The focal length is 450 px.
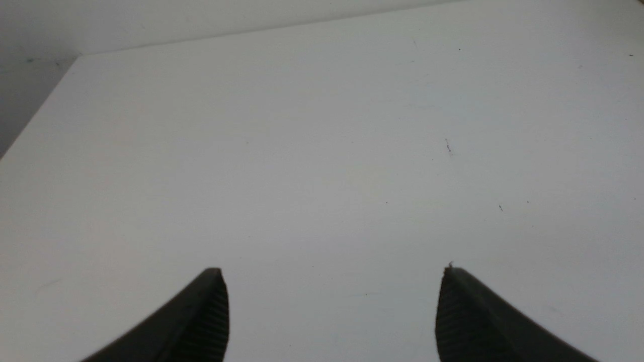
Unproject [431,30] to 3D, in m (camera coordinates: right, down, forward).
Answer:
(0.116, -0.170, 0.497)

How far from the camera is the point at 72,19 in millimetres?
516

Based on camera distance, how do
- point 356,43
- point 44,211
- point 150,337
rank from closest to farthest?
1. point 150,337
2. point 44,211
3. point 356,43

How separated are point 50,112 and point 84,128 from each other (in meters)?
0.058

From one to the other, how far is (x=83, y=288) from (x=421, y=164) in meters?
0.250

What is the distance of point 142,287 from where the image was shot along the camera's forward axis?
0.292 m

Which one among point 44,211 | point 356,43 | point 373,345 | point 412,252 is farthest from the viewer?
point 356,43

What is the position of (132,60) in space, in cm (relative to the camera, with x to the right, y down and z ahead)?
(-21.8, -14.3, 51.7)

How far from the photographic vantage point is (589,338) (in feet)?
0.790

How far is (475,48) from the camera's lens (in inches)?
18.21

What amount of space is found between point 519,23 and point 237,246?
1.279 ft

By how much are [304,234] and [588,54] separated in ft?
1.093

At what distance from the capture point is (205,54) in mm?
512

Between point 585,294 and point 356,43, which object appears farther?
point 356,43

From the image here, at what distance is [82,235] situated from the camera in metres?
0.329

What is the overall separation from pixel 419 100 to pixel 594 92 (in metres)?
0.147

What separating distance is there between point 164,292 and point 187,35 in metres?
0.358

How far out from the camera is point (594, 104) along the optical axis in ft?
1.246

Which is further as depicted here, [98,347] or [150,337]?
[98,347]

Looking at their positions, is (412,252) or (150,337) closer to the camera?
(150,337)

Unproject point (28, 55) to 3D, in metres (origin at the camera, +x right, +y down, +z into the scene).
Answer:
(-0.352, -0.157, 0.543)

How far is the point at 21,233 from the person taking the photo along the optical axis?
337 millimetres

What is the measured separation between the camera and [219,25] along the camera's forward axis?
534mm
